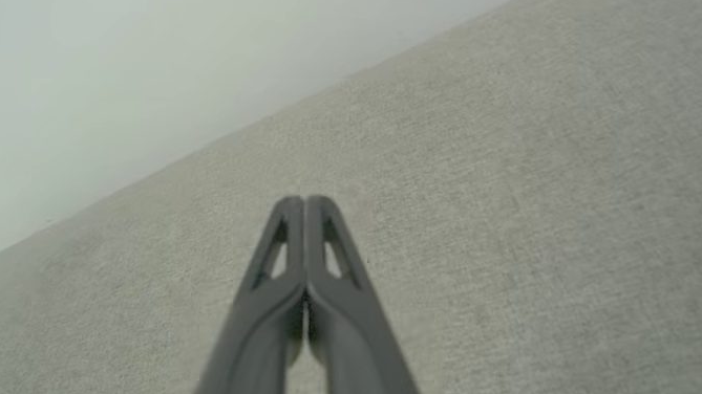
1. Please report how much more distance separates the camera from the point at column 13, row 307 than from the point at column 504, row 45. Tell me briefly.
Roughly 7.8 cm.
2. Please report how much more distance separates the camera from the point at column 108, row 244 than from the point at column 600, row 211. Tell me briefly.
Roughly 20.8 cm.
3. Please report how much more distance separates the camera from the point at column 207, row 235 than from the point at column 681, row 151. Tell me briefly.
Roughly 13.3 cm.
